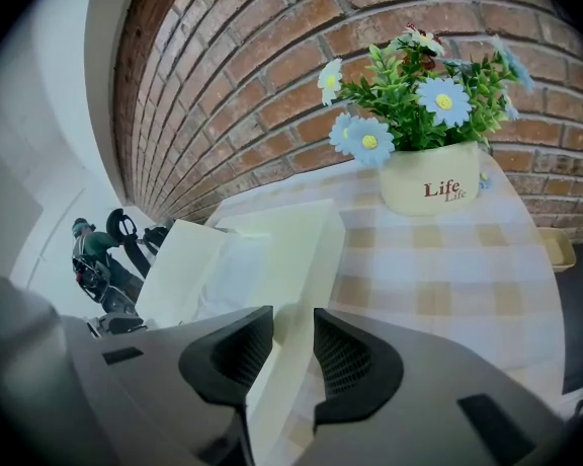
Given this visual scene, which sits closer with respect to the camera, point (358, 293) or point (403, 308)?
point (403, 308)

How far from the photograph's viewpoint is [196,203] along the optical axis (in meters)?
0.75

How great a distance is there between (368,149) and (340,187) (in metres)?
0.17

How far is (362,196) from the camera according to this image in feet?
0.72

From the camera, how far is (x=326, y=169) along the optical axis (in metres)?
0.32

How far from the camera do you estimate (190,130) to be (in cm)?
36.5

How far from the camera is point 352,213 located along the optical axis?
0.697ft

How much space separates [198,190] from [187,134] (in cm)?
29.5

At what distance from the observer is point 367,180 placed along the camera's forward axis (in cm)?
23.3

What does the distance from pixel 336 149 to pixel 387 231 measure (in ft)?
0.37

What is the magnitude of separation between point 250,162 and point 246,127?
0.10 meters

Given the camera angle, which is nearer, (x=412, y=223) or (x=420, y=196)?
(x=420, y=196)

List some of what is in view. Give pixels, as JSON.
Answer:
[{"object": "brick wall", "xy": [229, 93]}]

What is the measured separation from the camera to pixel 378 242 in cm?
16.4

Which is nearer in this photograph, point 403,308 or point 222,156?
point 403,308

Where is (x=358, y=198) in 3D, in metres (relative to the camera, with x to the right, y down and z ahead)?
(0.105, -0.055, 0.223)

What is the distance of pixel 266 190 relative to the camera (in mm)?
429

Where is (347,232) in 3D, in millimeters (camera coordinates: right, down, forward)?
(75, -1, 198)
